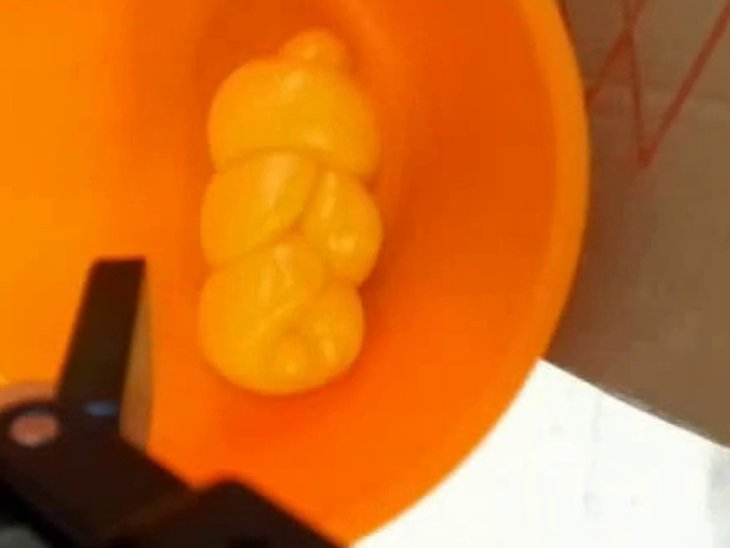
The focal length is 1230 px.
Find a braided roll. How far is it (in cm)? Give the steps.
Position in the image: (291, 229)
Endpoints: (287, 392), (294, 39)
Apparent span = √((294 − 287)² + (392 − 39)²) = 353 px
Real span ≈ 7.8 cm
Depth = focal length × real span ÷ apparent span = 1230 × 7.8 ÷ 353 = 27.2 cm
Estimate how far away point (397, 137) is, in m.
0.287
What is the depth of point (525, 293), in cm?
26.0
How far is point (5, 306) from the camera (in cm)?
27.6
